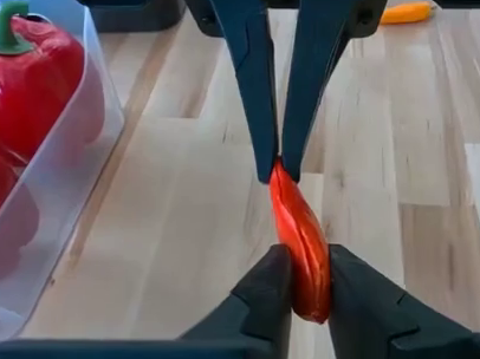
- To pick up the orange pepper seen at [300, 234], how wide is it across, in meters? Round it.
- I'd put it at 0.01 m.
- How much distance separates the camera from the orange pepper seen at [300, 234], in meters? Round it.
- Approximately 0.10 m.
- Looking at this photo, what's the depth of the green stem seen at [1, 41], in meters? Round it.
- That's 0.19 m.
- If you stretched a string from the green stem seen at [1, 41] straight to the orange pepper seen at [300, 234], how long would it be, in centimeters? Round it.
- They're about 19 cm apart.
